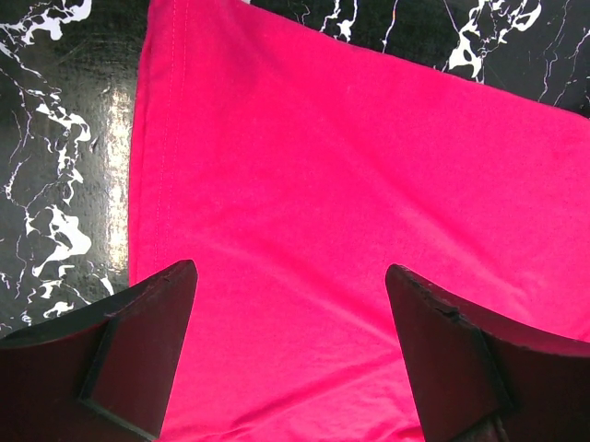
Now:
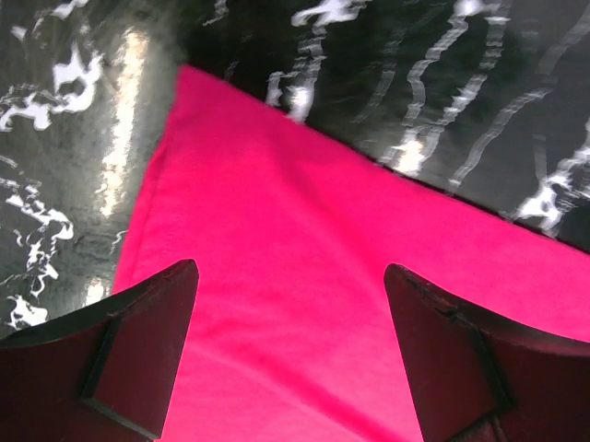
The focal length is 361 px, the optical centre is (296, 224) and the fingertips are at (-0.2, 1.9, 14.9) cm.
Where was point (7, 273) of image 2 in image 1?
[43, 183]
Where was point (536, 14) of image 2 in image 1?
out of view
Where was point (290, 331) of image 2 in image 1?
[287, 214]
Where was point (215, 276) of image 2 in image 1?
[209, 161]
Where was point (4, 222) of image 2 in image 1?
[36, 130]
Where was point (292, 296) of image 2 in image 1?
[281, 173]
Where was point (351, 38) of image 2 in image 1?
out of view
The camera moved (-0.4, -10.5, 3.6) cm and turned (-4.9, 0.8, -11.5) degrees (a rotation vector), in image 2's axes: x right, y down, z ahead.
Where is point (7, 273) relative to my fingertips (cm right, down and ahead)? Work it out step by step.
In image 1: (43, 183)
Lens distortion: small
Without the rotation = (43, 183) rotated by (4.9, -0.8, 11.5) degrees = (47, 99)
Disparity in y = 99 - 273 = -174 px
Pixels from centre = 99 - 224 = -125 px
Depth = (focal length × move down - pixels from centre × move ahead) / disparity = (361 × (-10.5) - (-125) × 3.6) / (-174) = (-3790.5 - (-450)) / (-174) = -3340.5 / (-174) = 19.2 cm
Right of the camera ≈ -15.6 cm
Down from the camera ≈ 2.7 cm
From the fingertips = (right, down, depth) - fingertips = (-15.6, 2.7, 19.2) - (-0.2, 1.9, 14.9) = (-15.4, 0.8, 4.3) cm
Between the fingers? no
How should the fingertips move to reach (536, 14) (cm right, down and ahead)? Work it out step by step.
In image 1: out of view, so can't triangulate
Depth ≈ 15.1 cm
Right of the camera ≈ 10.2 cm
Down from the camera ≈ -8.9 cm
From the fingertips = (right, down, depth) - fingertips = (10.2, -8.9, 15.1) - (-0.2, 1.9, 14.9) = (10.4, -10.8, 0.2) cm
Between the fingers? no
